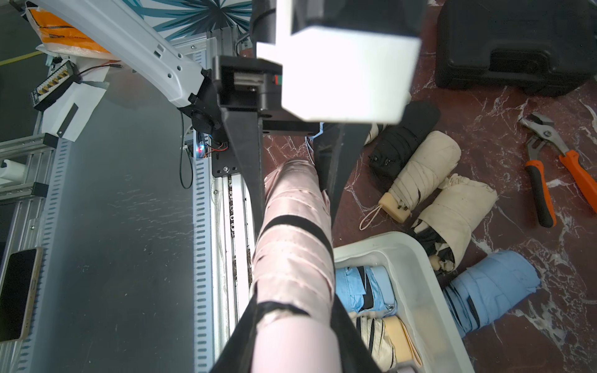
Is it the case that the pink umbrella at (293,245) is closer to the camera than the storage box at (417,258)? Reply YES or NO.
YES

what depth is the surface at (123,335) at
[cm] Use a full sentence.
The estimated depth of the surface at (123,335) from the camera is 40.1 centimetres.

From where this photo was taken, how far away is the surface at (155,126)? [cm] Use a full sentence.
Measured from the camera, the surface at (155,126) is 52.6 centimetres away.

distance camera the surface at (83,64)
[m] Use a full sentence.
In camera coordinates, the surface at (83,64) has a depth of 0.614 metres.

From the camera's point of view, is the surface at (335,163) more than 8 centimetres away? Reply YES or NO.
YES

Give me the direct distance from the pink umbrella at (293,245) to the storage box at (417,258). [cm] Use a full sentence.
A string stretched from the pink umbrella at (293,245) to the storage box at (417,258) would measure 21.8 centimetres.

